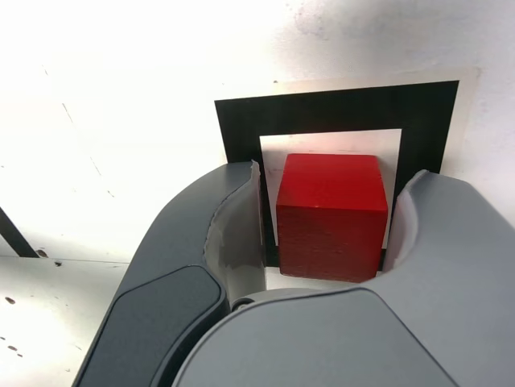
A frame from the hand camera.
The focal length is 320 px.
Question: Counting sideways only, which of the red cube located at [331, 209] or the black strip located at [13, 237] sits farther from the left side of the frame?
Answer: The red cube

Question: To move the black strip farther from the frame's centre, would a left or right pan of the camera help?
Answer: Right

